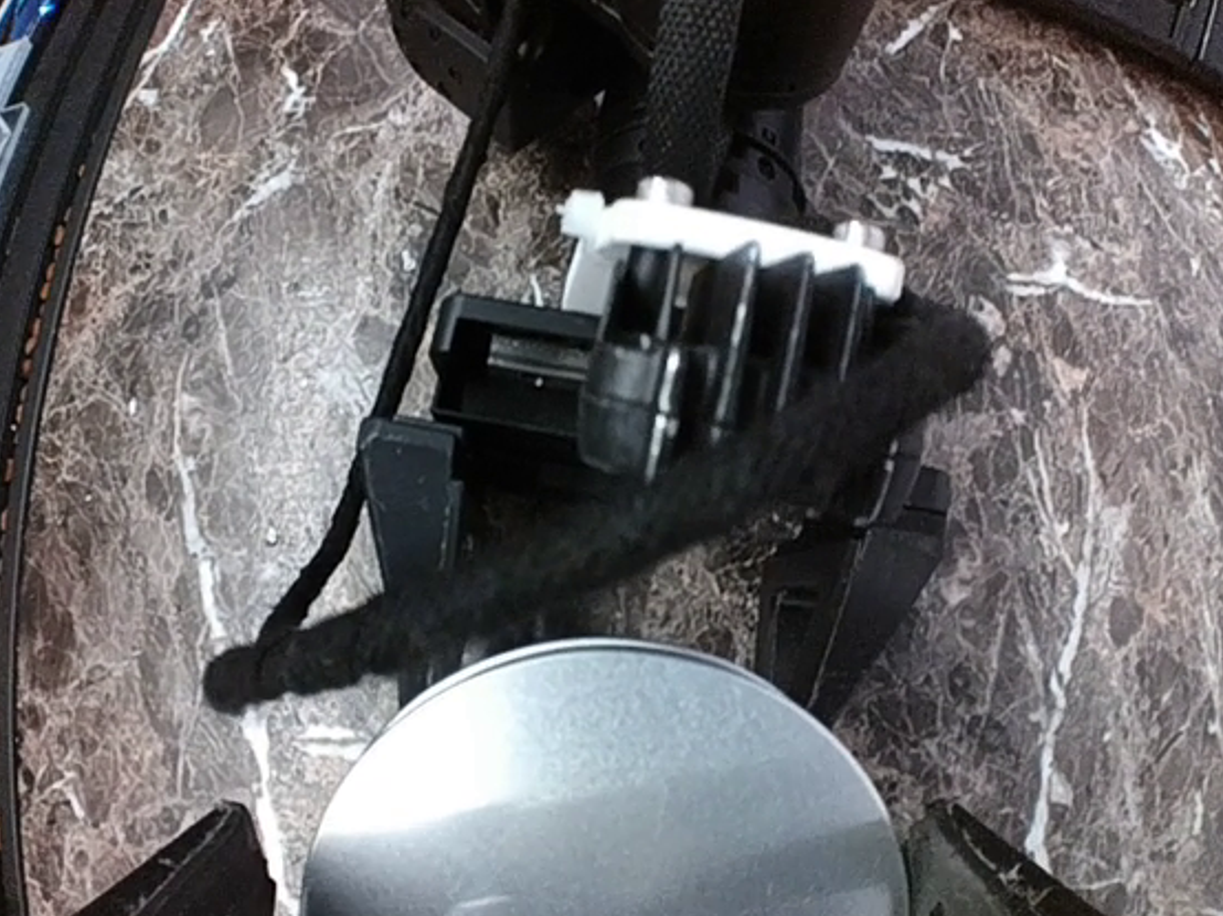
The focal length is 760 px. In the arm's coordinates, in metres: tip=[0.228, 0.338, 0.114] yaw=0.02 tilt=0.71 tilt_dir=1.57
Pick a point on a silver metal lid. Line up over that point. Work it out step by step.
Silver metal lid: pixel (590, 819)
Where the gripper would land: (584, 857)
Error right in the picture ≈ 0.001 m
Error up in the picture ≈ 0.006 m
Picture right, in the arm's axes = (cos(yaw), sin(yaw)) = (cos(0.02), sin(0.02)) = (1.000, 0.020)
Picture up, in the arm's axes = (-sin(yaw), cos(yaw)) = (-0.020, 1.000)
Move = error right × picture right + error up × picture up = 0.001 × (1.000, 0.020) + 0.006 × (-0.020, 1.000) = (0.001, 0.006) m
New position = tip + move = (0.228, 0.338) + (0.001, 0.006) = (0.229, 0.344) m
Length of the move = √(0.001² + 0.006²) = 0.006 m
Already lined up (within 0.02 m)? 0.006 < 0.02, so yes
